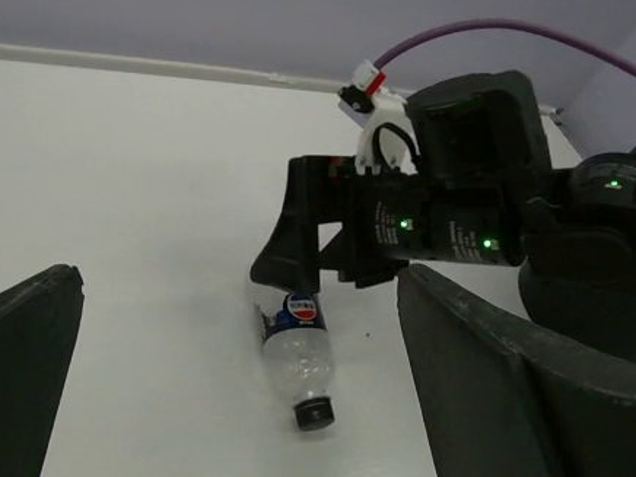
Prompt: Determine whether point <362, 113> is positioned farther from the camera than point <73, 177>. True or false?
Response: false

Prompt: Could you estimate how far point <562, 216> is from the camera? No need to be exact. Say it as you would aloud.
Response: thirty-three centimetres

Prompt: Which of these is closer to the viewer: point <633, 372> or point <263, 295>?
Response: point <633, 372>

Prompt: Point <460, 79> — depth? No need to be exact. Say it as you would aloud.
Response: thirty-five centimetres

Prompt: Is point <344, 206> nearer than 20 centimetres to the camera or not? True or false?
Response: false

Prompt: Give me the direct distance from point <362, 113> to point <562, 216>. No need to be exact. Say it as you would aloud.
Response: sixteen centimetres

